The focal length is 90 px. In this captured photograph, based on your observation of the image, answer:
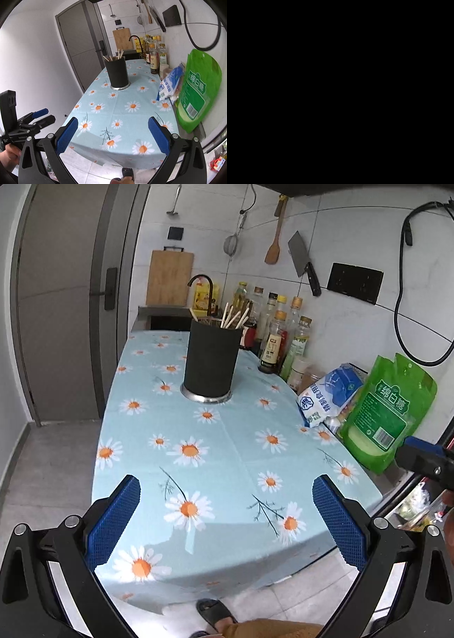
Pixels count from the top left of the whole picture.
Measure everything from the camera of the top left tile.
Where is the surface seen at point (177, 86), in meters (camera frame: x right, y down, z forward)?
(0.235, -0.027, 0.249)

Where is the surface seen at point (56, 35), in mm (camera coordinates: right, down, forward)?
(-1143, -1195, 1186)

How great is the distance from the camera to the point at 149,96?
0.369m

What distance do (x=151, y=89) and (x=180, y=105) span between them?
0.622 ft

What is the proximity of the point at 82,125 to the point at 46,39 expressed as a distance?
1.704m

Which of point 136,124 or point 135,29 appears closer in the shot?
point 136,124

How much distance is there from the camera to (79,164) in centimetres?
85.0

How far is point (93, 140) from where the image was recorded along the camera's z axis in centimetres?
26.1

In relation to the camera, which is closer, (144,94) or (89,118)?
(89,118)

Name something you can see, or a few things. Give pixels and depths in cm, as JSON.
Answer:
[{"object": "daisy tablecloth", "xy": [127, 113], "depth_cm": 32.6}, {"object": "black utensil holder", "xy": [118, 73], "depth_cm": 42.3}]

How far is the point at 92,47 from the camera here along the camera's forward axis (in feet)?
4.487

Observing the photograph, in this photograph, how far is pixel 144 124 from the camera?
26.7 centimetres

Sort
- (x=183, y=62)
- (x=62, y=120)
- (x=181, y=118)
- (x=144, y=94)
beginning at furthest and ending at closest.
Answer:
(x=62, y=120) > (x=144, y=94) > (x=183, y=62) > (x=181, y=118)

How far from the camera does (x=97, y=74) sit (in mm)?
1691

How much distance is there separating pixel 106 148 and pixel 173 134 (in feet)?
0.729

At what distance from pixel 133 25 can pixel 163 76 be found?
1.095 meters

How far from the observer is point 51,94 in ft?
4.180

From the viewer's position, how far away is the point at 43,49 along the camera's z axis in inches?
39.68
